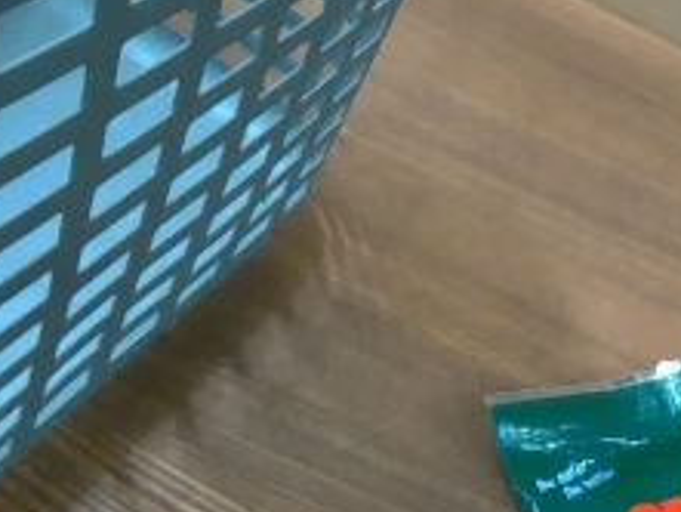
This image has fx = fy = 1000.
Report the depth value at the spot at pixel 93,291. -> 31.5 centimeters.
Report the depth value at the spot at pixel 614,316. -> 51.8 centimeters.
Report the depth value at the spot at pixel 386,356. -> 46.1 centimeters.
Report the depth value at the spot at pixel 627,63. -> 69.1 centimeters.
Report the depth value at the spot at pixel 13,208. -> 35.2 centimeters.
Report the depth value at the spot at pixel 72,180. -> 23.8 centimeters.
